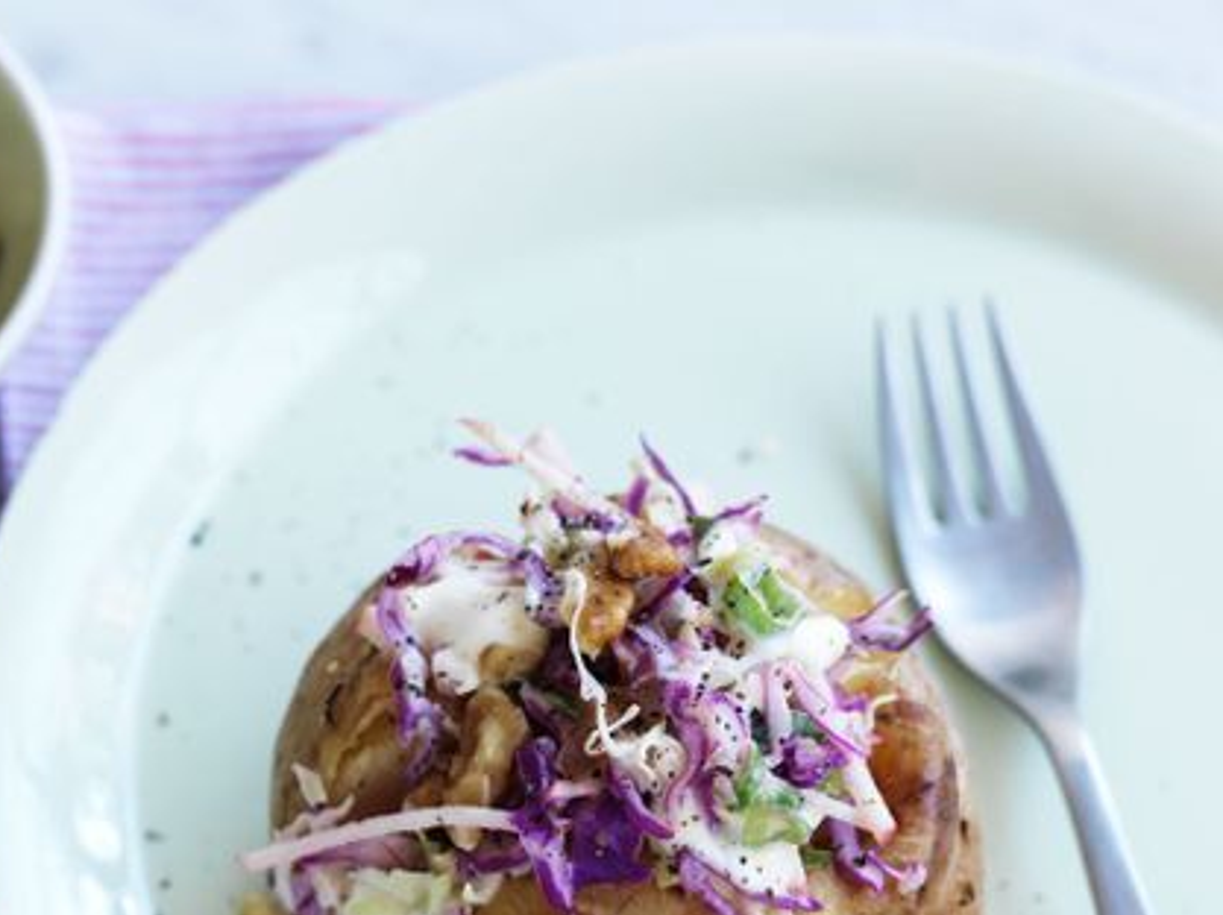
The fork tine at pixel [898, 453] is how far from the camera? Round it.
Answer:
58 centimetres
